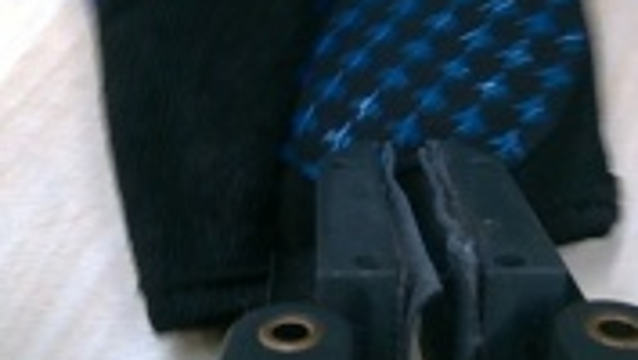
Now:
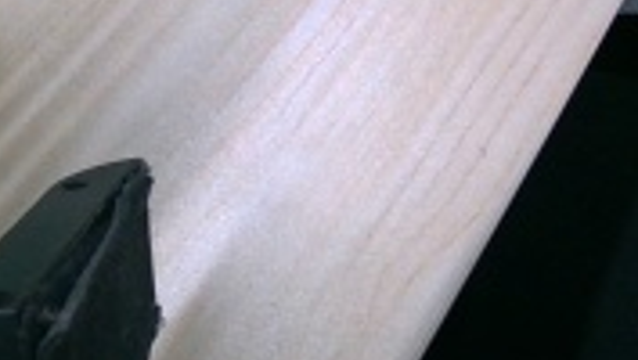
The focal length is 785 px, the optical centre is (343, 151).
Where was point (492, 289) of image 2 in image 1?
out of view
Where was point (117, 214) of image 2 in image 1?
on the gripper
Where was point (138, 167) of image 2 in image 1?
on the gripper
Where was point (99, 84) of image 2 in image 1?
out of view
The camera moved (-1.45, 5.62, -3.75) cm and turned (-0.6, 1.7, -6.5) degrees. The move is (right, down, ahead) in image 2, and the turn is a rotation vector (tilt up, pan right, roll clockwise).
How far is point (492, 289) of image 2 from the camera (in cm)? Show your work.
In image 1: out of view, so can't triangulate
Depth by eye ~ 25.8 cm
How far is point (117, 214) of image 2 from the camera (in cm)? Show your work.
In image 1: it moves with the camera, so can't triangulate
Depth by eye ~ 8.1 cm
